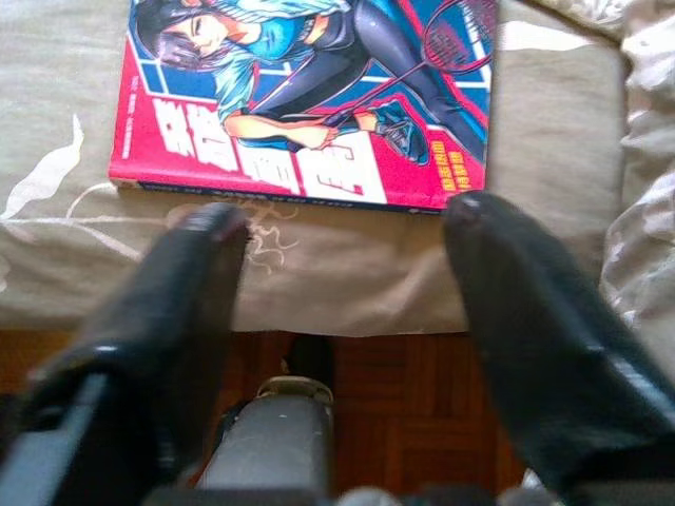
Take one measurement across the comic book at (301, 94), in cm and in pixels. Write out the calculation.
Physical span ≈ 21.0 cm
Endpoints: (121, 82), (487, 108)
Apparent span = √((487 − 121)² + (108 − 82)²) = 367 px
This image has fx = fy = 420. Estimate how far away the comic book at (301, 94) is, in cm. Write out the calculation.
Distance from the camera = focal length × physical span / apparent span = 420 × 21.0 / 367 = 24.0 cm
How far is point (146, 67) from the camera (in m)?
0.243
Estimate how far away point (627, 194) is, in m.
0.218
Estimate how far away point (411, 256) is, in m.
0.248
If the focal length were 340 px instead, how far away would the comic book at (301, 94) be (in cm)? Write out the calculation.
Distance from the camera = focal length × physical span / apparent span = 340 × 21.0 / 367 = 19.5 cm
